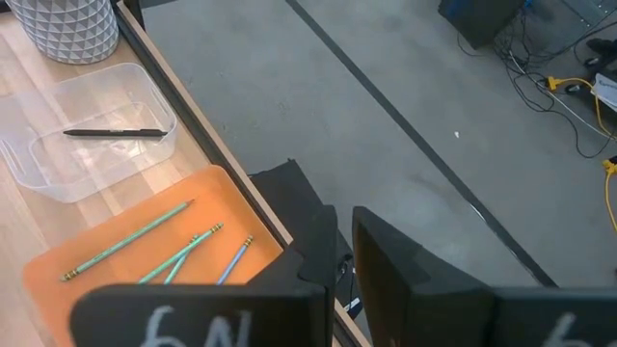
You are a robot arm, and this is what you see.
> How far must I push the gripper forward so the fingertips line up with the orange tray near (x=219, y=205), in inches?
Approx. 13.4in.
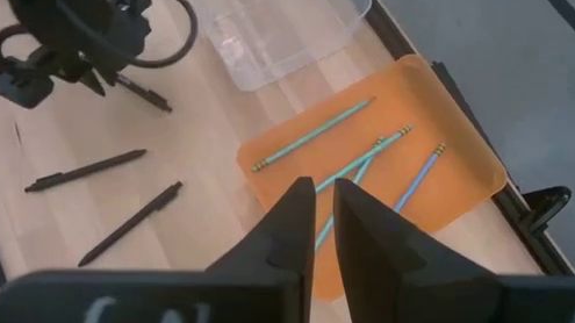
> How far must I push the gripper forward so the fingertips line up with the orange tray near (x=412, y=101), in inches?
Approx. 15.0in.
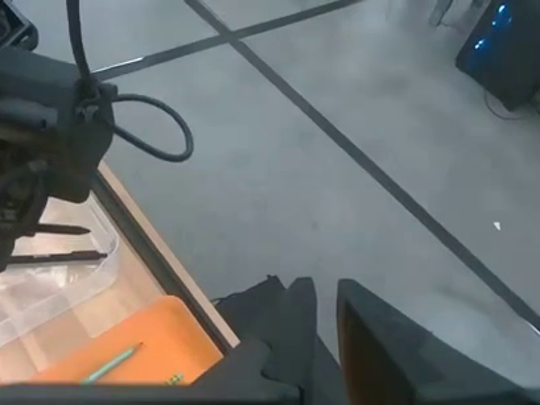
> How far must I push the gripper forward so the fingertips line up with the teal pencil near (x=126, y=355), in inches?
Approx. 11.9in.
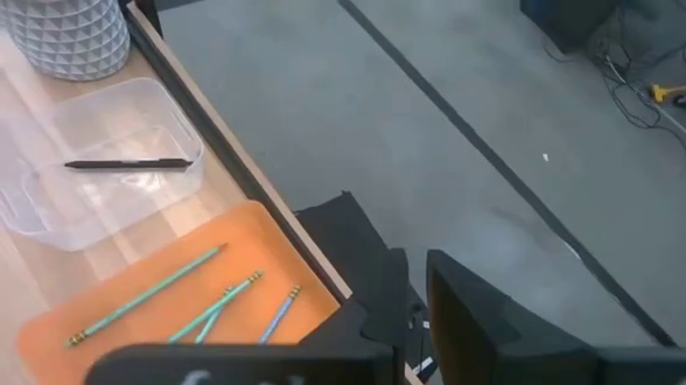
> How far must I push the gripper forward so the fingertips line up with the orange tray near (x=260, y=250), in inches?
Approx. 13.3in.
